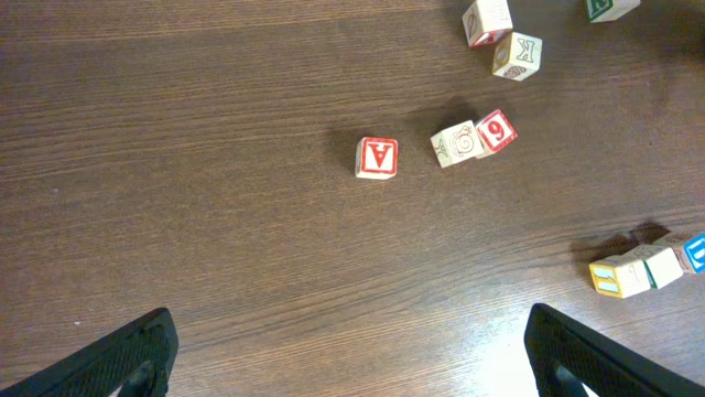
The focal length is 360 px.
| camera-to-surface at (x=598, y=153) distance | 36.1 centimeters |
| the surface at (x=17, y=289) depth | 27.6 centimeters |
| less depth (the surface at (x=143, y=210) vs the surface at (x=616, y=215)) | the surface at (x=143, y=210) |
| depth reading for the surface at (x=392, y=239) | 32.3 centimeters |
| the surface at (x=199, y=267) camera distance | 29.7 centimeters |
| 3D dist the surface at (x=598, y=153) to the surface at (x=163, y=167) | 41.4 centimeters |
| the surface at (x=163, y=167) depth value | 29.8 centimeters |
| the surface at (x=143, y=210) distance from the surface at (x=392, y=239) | 21.2 centimeters |
